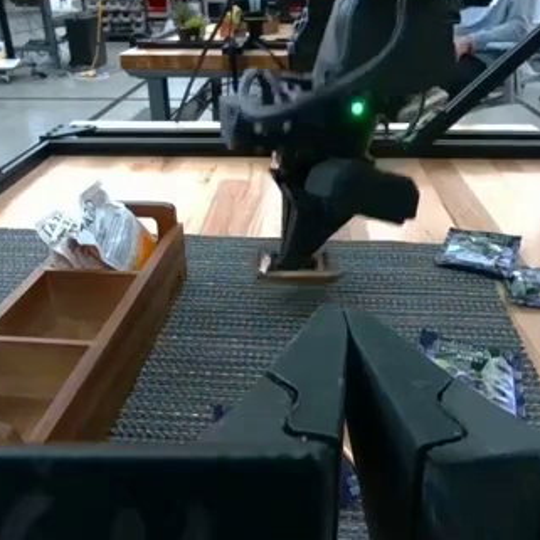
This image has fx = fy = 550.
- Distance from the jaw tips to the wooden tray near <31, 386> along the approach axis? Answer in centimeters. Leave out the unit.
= 16.5
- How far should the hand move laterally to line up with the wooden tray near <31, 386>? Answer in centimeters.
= left by 16.5
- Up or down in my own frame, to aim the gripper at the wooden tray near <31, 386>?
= down
